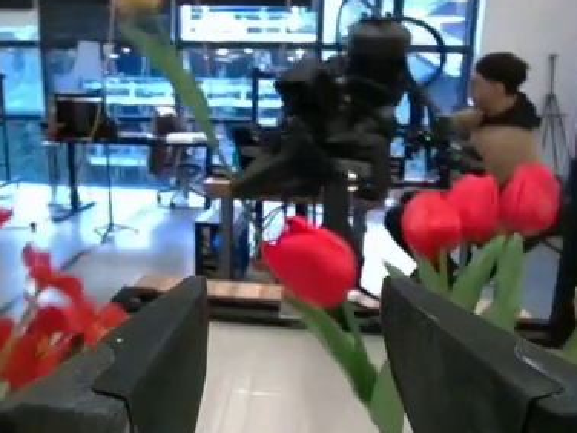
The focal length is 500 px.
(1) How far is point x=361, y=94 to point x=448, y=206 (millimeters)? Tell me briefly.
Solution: Taking depth into account, point x=361, y=94 and point x=448, y=206 are 167 mm apart.
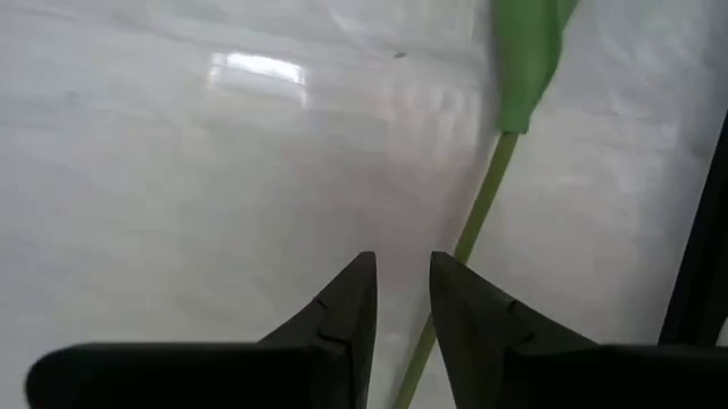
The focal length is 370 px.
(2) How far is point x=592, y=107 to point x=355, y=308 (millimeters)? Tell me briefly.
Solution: Taking depth into account, point x=592, y=107 and point x=355, y=308 are 94 mm apart.
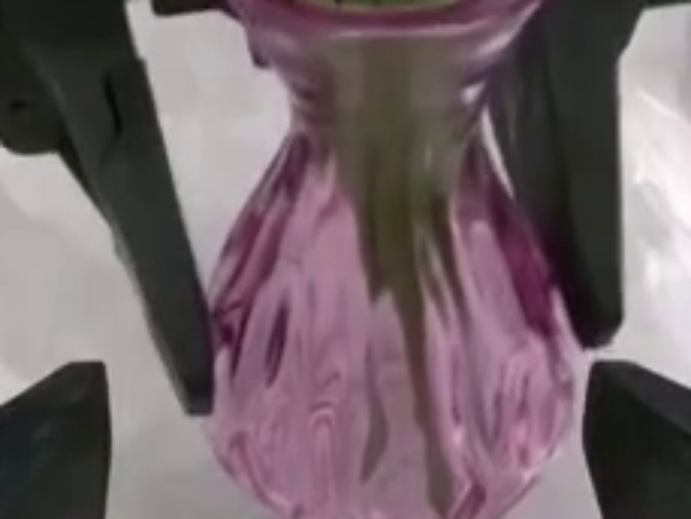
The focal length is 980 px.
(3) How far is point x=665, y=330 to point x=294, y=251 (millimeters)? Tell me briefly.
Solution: Taking depth into account, point x=665, y=330 and point x=294, y=251 are 137 mm apart.
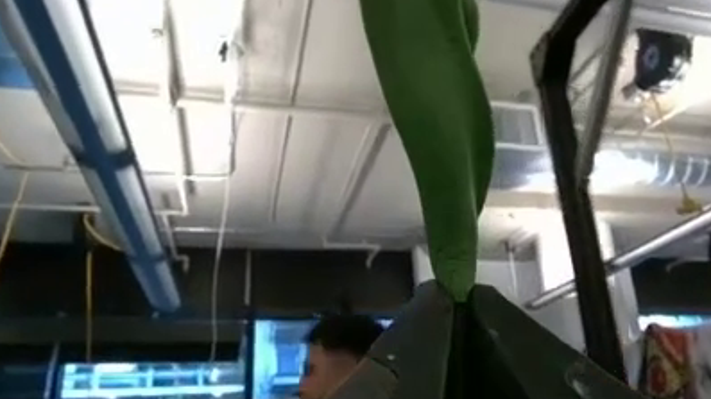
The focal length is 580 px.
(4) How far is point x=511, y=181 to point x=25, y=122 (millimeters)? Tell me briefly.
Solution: Taking depth into account, point x=511, y=181 and point x=25, y=122 are 2689 mm apart.
